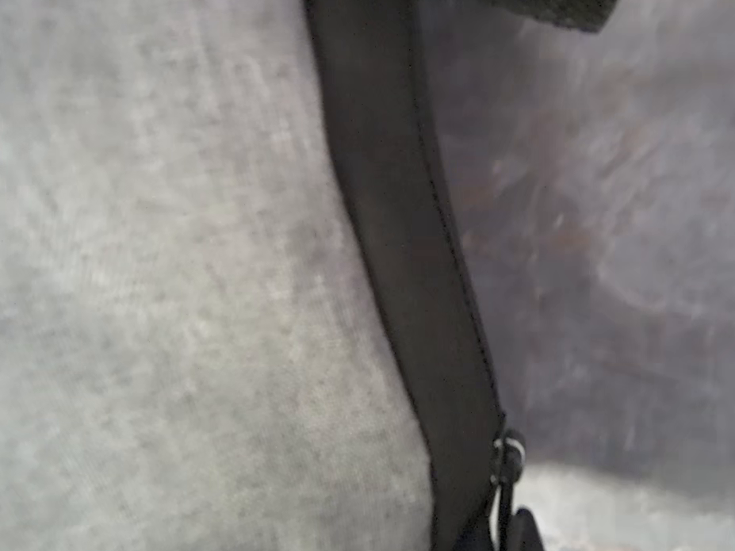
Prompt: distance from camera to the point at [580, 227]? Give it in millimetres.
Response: 97 mm

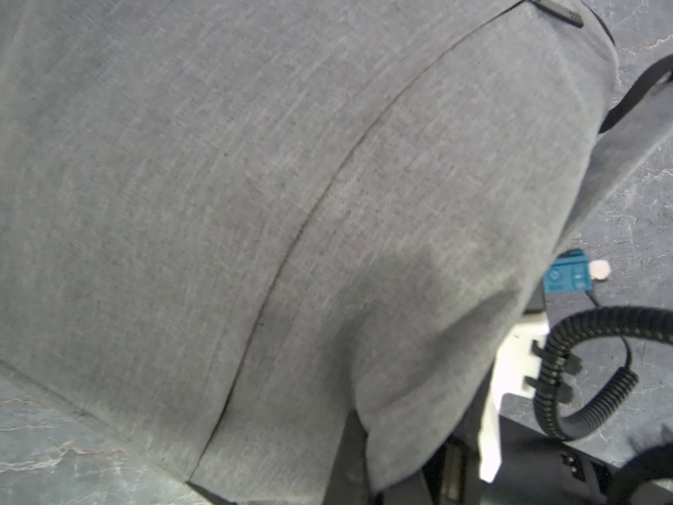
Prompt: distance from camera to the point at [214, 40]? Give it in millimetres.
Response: 117 mm

